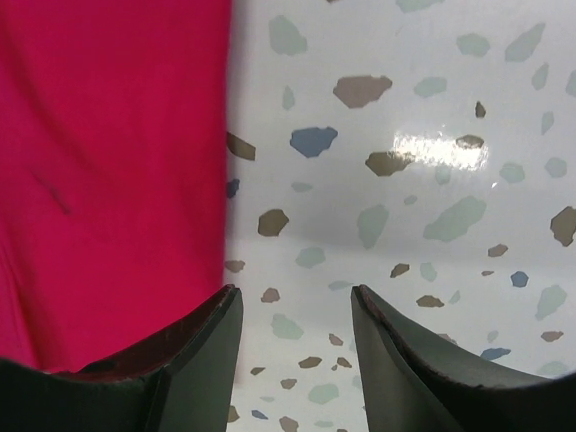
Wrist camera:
lateral move to align with the salmon-pink cloth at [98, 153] = left by 8 cm
TCP to the salmon-pink cloth along tool axis = 5 cm
